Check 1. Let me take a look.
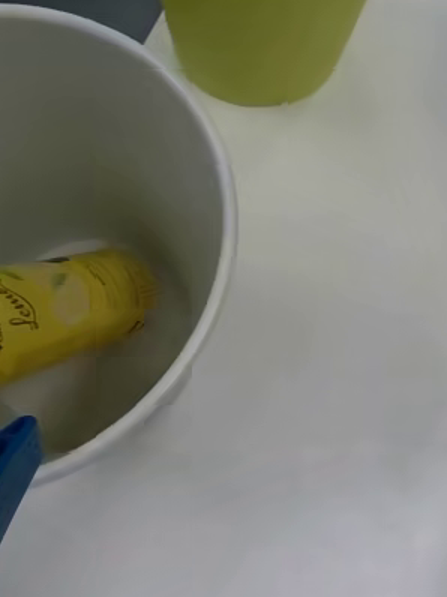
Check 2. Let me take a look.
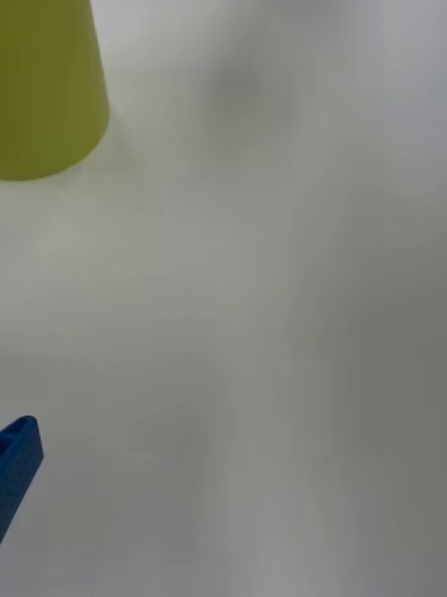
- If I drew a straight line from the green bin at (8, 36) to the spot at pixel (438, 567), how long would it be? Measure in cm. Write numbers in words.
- forty-seven centimetres
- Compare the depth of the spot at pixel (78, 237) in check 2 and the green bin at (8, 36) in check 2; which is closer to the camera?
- the green bin at (8, 36) in check 2
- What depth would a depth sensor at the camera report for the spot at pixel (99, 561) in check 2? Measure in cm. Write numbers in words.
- forty-one centimetres
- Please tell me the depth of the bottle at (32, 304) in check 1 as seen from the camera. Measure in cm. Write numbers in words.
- thirty-three centimetres
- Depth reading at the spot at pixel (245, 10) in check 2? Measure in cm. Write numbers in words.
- sixty-seven centimetres
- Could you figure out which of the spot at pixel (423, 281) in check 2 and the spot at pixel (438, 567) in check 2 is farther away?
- the spot at pixel (423, 281) in check 2
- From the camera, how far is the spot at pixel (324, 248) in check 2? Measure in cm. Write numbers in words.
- fifty-one centimetres
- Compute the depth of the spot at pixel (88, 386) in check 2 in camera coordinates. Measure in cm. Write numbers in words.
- forty-seven centimetres
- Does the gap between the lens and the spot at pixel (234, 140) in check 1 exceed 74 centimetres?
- no
